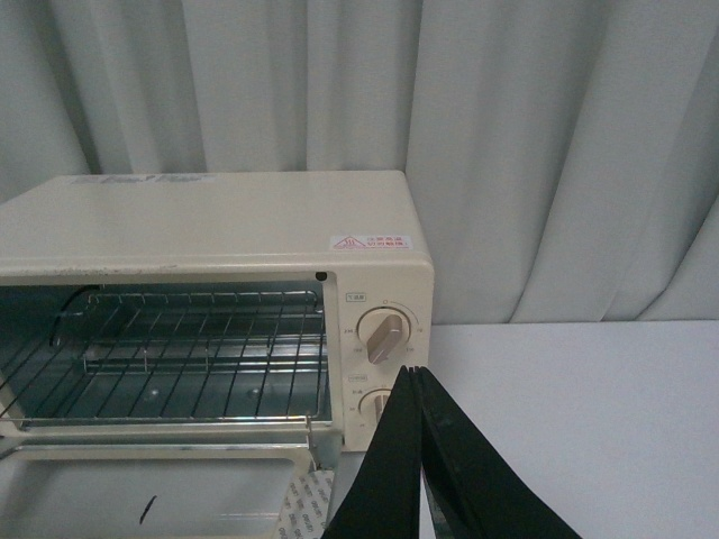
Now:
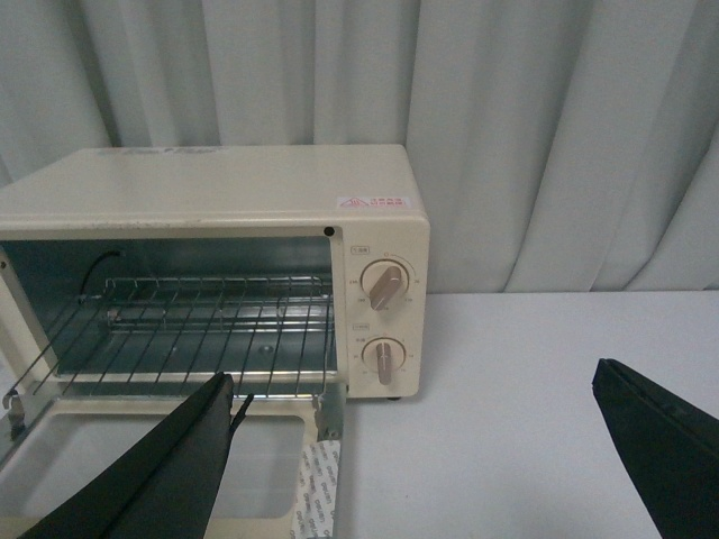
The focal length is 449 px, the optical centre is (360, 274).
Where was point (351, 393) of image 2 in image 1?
[347, 446]
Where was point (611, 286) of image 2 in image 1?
[624, 316]
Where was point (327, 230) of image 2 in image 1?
[319, 275]
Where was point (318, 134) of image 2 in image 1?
[311, 159]
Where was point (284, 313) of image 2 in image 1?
[270, 353]
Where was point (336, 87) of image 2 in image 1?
[330, 109]
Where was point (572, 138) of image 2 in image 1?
[585, 163]
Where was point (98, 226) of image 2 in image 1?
[61, 273]
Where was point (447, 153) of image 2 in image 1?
[450, 179]
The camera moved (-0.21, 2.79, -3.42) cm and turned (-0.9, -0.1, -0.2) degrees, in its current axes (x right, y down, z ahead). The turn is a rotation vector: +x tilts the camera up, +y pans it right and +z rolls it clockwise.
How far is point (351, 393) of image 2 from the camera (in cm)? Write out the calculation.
In image 1: (347, 446)
Lens distortion: small
With the camera's turn undone = (347, 446) rotated by (0.9, 0.1, 0.2) degrees = (347, 438)
Shift in y = 438 - 393 = 45 px
Pixels from centre = 438 - 274 = 164 px
Depth = (focal length * move down - pixels from centre * move ahead) / shift = (449 * 2.79 - 164 * (-3.42)) / 45 = (1252.71 - (-560.88)) / 45 = 1813.59 / 45 = 40.3 cm
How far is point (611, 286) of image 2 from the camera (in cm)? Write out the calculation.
In image 1: (624, 316)
Lens distortion: small
With the camera's turn undone = (624, 316) rotated by (0.9, 0.1, 0.2) degrees = (625, 310)
Shift in y = 310 - 286 = 24 px
Pixels from centre = 310 - 274 = 36 px
Depth = (focal length * move down - pixels from centre * move ahead) / shift = (449 * 2.79 - 36 * (-3.42)) / 24 = (1252.71 - (-123.12)) / 24 = 1375.83 / 24 = 57.3 cm
